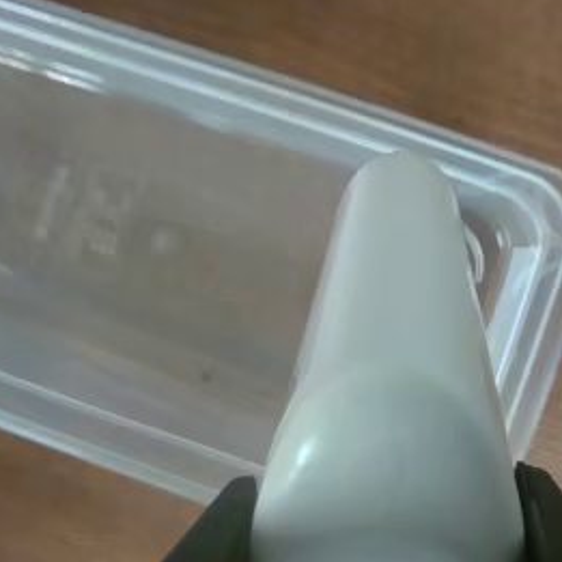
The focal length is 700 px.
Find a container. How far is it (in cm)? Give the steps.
Location: (35, 242)
Opposite edges: (24, 436), (152, 37)
Apparent size = sqrt((152 - 24)^2 + (436 - 37)^2) = 419 px
Physical size ≈ 19.5 cm
Distance = focal length * physical size / apparent size = 700 * 19.5 / 419 = 32.6 cm
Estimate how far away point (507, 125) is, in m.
0.31
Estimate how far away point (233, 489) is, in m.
0.09
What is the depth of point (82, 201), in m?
0.32
